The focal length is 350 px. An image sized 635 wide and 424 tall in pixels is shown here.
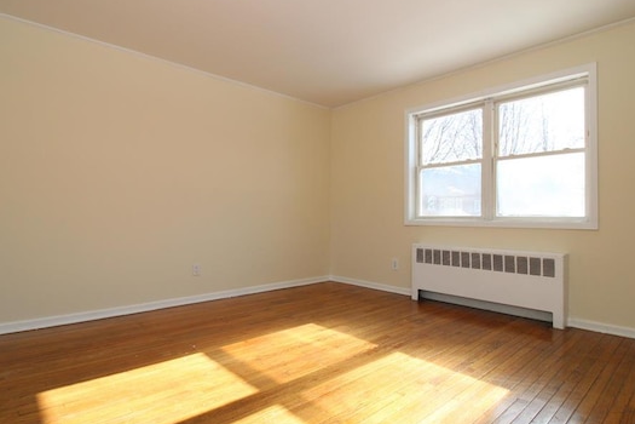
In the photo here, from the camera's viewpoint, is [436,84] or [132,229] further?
[436,84]

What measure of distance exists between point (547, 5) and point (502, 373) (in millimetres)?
2768

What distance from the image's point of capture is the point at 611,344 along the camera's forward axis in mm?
2724

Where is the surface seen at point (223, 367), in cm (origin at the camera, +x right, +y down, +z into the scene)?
(-63, 104, 232)

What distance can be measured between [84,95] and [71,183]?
842 millimetres

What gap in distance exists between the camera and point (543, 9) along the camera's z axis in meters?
2.85

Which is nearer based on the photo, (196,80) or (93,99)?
(93,99)

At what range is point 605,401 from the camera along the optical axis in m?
1.86

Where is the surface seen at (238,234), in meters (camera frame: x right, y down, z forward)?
(-1.00, 0.29, 4.47)

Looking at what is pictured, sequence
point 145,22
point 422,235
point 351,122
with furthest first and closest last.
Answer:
point 351,122
point 422,235
point 145,22

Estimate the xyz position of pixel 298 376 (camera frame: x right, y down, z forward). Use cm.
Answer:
(-12, 103, 218)

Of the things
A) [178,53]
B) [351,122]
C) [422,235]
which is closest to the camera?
[178,53]

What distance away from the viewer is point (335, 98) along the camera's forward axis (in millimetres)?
5138

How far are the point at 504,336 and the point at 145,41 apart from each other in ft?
13.9

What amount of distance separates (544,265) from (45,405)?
152 inches

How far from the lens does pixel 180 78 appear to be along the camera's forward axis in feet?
13.1

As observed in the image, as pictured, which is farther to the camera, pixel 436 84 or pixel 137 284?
pixel 436 84

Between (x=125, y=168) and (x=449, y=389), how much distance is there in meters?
3.46

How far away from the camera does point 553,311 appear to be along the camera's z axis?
10.4 ft

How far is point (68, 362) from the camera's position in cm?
238

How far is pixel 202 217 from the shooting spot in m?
4.15

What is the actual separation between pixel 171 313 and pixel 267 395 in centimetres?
209

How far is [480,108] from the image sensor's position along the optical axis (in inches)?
158
